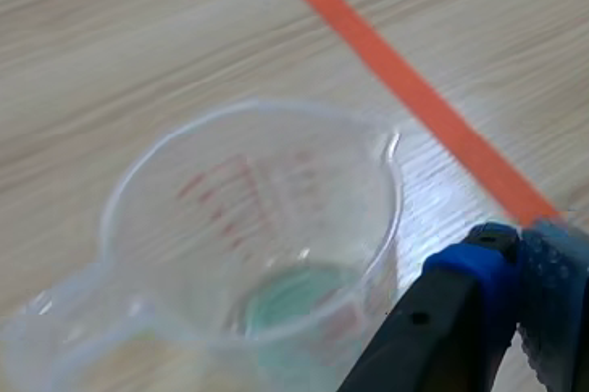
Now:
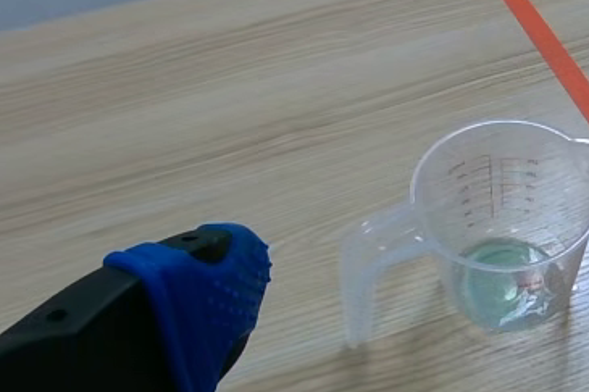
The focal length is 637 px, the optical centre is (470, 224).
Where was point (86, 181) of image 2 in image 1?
out of view
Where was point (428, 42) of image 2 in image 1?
[169, 23]
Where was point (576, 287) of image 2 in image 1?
hidden
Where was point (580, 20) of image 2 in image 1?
out of view
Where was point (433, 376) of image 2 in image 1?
out of view
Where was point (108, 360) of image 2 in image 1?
on the gripper
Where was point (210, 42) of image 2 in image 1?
out of view
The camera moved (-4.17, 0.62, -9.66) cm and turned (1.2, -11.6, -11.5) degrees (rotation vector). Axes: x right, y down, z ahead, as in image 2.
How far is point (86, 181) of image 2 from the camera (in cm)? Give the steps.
Same point in image 1: out of view, so can't triangulate
Depth by eye ≈ 43.1 cm
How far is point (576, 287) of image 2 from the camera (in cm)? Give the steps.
Same point in image 1: hidden, so can't triangulate
Depth by eye ≈ 37.0 cm
